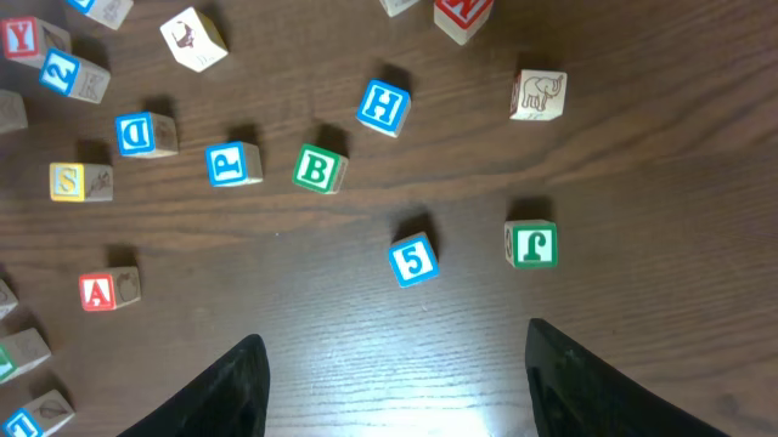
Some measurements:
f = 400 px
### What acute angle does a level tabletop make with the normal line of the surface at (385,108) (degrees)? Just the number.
89

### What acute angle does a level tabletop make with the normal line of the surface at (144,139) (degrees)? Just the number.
89

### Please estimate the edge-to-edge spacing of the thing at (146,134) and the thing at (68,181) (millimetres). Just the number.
31

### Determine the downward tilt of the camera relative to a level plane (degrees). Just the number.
83

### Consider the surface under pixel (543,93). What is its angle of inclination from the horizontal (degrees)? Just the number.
1

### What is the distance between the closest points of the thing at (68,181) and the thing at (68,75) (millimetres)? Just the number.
51

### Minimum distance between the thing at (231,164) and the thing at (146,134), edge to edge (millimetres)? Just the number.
37

